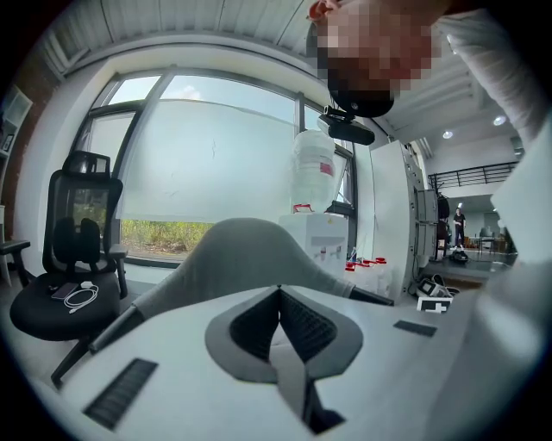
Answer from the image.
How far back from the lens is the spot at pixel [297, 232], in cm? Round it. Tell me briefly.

The depth is 57 cm.

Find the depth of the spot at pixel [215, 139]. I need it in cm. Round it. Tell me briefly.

It's about 103 cm away.

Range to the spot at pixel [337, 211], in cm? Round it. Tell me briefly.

Around 153 cm.

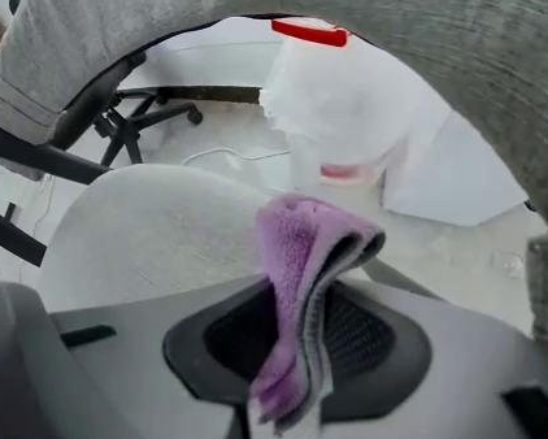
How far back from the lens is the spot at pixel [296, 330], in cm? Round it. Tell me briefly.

The depth is 10 cm.

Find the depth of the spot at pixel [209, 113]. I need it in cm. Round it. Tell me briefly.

It's about 87 cm away.

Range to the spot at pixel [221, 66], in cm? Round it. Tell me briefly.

Around 67 cm.

